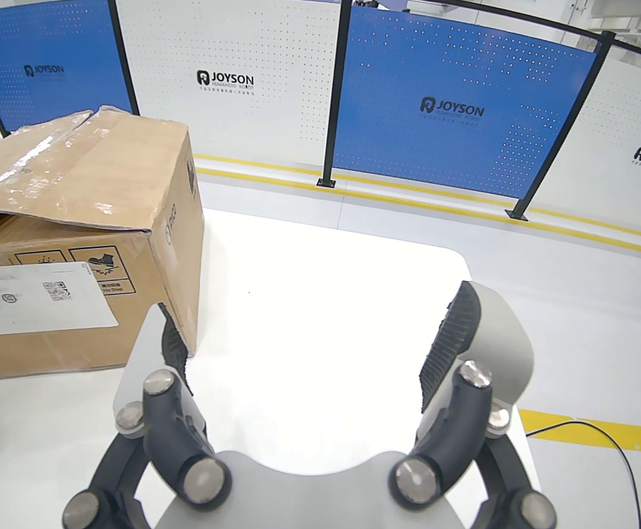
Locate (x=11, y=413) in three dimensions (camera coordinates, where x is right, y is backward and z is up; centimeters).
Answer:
(-30.3, -25.7, -14.5)

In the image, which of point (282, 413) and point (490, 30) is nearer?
point (282, 413)

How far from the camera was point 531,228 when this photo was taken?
2031mm

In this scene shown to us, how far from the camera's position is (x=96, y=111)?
2127 millimetres

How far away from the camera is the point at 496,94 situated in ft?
5.81

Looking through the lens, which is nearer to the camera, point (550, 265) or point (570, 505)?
point (570, 505)

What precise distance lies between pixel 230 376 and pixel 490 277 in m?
1.56

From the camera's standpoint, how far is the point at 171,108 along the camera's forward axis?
2117mm

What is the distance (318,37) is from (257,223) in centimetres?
179.5

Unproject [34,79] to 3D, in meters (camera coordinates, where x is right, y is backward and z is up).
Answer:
(-2.150, -2.043, 1.395)

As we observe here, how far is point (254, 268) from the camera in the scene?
448 mm

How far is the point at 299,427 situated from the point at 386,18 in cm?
214.4

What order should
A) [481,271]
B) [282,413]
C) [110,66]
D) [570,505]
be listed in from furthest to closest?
[110,66], [481,271], [570,505], [282,413]

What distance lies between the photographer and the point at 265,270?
448 mm

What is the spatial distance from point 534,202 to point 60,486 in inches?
107.81

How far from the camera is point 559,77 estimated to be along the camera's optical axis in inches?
64.71

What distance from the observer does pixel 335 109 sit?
1996 millimetres

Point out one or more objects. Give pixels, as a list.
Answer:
- box [72, 221]
